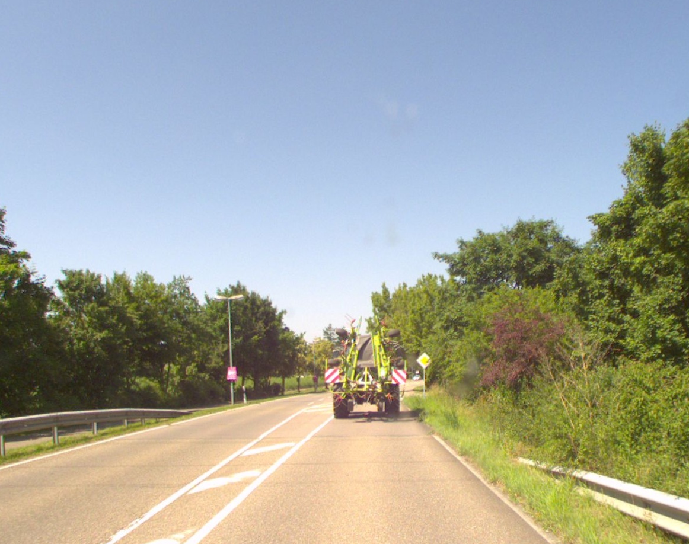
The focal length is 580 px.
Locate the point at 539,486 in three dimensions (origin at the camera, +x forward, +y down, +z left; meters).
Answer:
(6.23, 2.40, -2.23)

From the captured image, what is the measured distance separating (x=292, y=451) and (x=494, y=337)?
326 inches

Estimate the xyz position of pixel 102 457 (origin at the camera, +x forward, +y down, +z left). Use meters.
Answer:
(10.75, 3.53, 4.68)

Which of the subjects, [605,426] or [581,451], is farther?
[581,451]

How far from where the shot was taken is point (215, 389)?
4434 cm

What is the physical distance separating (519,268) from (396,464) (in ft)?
67.9

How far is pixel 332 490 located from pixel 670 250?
7.86 meters

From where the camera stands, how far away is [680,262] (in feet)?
42.1

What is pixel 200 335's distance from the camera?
4274cm

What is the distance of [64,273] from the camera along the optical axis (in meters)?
29.2

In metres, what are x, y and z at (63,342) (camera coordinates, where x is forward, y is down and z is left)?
(25.37, 3.12, 12.39)

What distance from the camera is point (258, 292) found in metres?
56.3

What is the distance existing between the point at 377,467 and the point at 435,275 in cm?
5708

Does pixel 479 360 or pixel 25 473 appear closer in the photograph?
pixel 25 473

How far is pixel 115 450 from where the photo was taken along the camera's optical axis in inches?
466

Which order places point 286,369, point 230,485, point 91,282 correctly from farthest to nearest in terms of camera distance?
point 286,369 > point 91,282 > point 230,485

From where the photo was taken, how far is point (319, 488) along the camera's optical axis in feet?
23.7

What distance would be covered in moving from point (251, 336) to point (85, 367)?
2674 centimetres

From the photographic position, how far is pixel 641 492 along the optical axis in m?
4.72

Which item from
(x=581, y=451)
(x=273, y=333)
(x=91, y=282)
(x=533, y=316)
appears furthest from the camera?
(x=273, y=333)

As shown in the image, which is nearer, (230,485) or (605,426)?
(605,426)

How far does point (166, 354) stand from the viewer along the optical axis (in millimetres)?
36296

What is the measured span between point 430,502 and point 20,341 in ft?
64.3
